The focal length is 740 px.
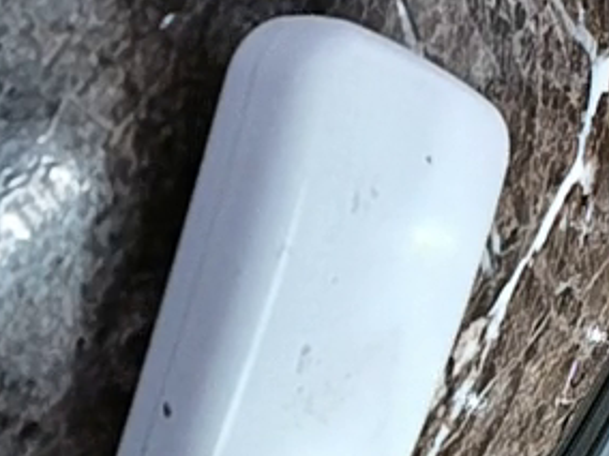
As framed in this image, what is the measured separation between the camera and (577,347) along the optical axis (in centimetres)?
22.7

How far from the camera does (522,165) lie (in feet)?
0.538

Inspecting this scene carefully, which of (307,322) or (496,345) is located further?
(496,345)

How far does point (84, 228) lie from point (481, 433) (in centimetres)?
13.6

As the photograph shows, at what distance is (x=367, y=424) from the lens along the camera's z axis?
0.106m

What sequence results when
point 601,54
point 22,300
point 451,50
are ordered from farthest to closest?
point 601,54
point 451,50
point 22,300

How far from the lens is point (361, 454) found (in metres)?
0.107

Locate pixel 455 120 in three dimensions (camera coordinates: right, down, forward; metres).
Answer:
(0.022, -0.015, 0.103)

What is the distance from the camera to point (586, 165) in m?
0.195

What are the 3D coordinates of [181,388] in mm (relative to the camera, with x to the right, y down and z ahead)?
(-14, 19, 84)

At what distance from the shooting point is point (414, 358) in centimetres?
11.0

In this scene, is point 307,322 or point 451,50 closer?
point 307,322

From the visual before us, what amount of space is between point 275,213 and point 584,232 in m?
0.149

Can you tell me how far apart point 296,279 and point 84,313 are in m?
0.027

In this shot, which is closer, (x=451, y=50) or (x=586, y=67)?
(x=451, y=50)

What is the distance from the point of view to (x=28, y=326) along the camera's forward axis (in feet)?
0.269

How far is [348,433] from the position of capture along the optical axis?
103mm

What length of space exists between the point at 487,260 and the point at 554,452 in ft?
0.378

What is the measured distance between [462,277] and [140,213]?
52mm

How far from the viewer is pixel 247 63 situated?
0.084m

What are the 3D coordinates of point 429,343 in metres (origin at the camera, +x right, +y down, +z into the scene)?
(0.020, 0.018, 0.112)

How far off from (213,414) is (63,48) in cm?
4.5

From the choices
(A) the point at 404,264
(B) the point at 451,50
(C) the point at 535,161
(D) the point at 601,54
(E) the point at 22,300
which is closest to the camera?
(E) the point at 22,300
